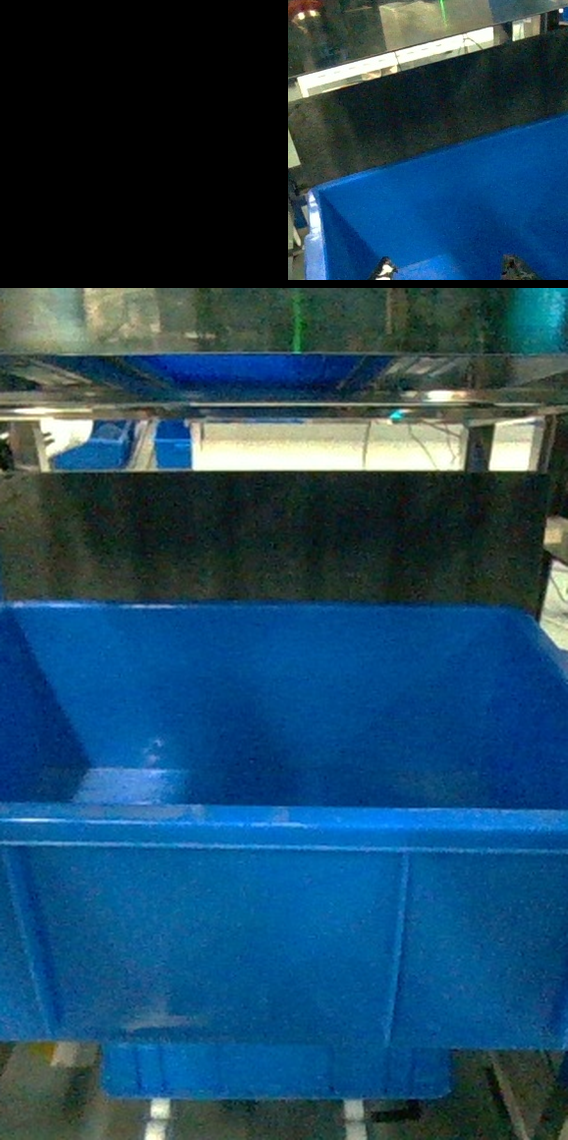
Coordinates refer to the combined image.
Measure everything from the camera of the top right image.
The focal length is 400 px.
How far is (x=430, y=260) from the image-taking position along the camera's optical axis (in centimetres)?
57.0

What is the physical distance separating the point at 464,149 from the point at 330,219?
0.20m

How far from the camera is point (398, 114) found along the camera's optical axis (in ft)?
1.70

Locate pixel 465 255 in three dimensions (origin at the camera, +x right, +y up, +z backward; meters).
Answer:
(0.054, -0.168, -0.569)

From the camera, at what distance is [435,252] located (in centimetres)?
57.6

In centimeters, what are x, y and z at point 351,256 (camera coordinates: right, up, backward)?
(-10.4, -15.7, -52.3)

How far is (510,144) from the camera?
21.72 inches

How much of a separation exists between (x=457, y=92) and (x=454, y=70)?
0.096 ft

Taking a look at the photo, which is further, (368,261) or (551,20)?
(551,20)

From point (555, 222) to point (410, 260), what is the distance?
22.8 centimetres

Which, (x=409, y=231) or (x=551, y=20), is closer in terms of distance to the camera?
(x=409, y=231)

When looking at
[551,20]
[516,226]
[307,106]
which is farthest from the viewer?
[551,20]

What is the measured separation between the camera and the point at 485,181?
56.0cm

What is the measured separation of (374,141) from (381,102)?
5.2cm

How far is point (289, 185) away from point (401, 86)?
0.63 metres

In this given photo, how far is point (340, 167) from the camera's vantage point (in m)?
0.52

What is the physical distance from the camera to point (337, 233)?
487 millimetres

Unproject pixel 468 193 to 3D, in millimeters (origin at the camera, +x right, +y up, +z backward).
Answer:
(56, -75, -558)

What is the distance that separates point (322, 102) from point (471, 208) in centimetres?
25.2

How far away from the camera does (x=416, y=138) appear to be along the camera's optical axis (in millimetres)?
532

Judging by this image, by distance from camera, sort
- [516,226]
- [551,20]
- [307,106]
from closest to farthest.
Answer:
[307,106], [516,226], [551,20]

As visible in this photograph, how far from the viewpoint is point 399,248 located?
1.825 feet
